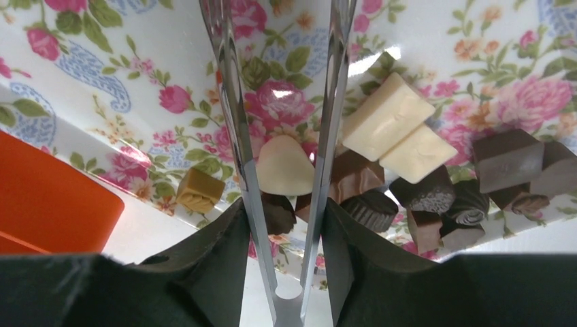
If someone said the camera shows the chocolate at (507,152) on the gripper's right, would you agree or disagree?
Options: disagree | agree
agree
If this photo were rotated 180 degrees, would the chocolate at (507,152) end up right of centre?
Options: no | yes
no
